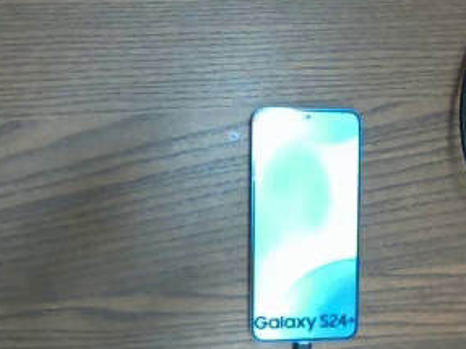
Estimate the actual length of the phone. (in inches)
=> It's about 6.2 inches long.
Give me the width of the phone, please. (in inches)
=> I'd say 2.9 inches.
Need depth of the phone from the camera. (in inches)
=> It's roughly 14.0 inches from the lens.
